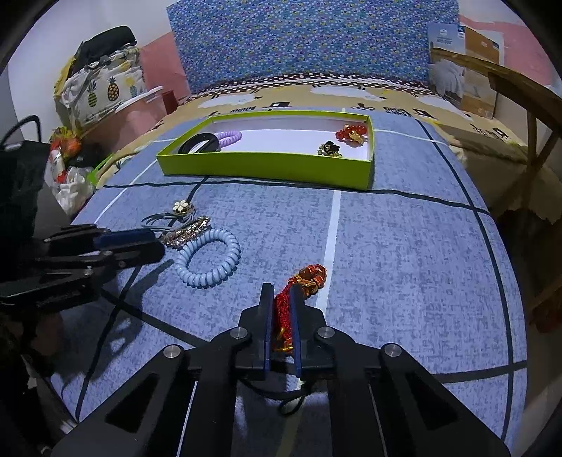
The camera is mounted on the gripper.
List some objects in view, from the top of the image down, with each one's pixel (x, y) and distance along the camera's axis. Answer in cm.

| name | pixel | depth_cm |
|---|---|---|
| red beaded bracelet | [355, 133] | 25.2 |
| purple coil hair tie | [228, 138] | 32.8 |
| black hair tie | [211, 144] | 27.6 |
| green shallow box | [284, 145] | 27.9 |
| light blue coil hair tie | [219, 274] | 14.9 |
| red beaded bracelet | [311, 278] | 13.9 |

